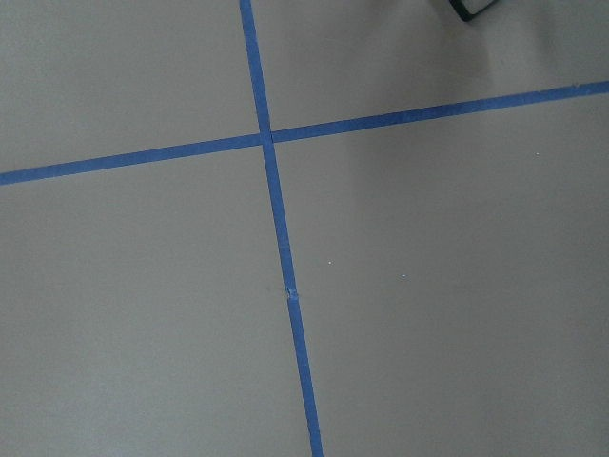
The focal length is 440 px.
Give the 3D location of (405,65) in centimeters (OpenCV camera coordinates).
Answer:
(8.5, -13.9, 37.1)

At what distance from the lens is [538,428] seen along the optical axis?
0.405m

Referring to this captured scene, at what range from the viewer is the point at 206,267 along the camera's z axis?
1.255 feet

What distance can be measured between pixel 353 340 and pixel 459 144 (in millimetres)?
193

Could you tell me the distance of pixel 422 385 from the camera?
39.8 cm

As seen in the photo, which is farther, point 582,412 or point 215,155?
point 582,412

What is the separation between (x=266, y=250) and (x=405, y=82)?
18.5cm

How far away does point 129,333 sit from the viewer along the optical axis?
38.6 cm

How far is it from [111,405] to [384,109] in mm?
351

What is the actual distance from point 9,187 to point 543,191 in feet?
1.498

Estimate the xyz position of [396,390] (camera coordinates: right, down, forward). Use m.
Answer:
(0.082, 0.143, 0.398)

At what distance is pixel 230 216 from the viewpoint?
37.9 cm

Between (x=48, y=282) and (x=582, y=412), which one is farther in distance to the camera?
(x=582, y=412)

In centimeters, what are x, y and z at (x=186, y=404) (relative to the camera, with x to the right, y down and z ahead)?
(-10.5, 15.4, 39.4)

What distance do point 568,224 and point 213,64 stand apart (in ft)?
1.099

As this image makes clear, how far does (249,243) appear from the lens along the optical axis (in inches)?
15.03

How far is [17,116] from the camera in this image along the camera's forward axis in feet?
1.203

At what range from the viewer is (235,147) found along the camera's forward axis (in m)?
0.374

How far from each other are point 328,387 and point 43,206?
29.2 centimetres

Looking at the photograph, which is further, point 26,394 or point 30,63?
point 26,394

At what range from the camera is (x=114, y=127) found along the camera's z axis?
1.213 ft
